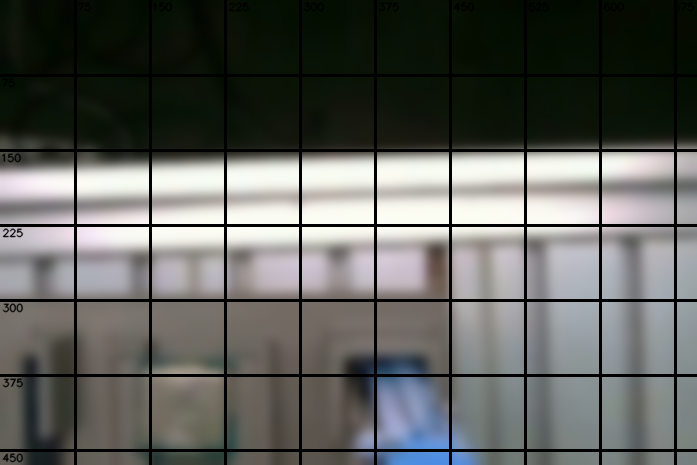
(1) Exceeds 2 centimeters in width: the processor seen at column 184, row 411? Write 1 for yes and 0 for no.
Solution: 1
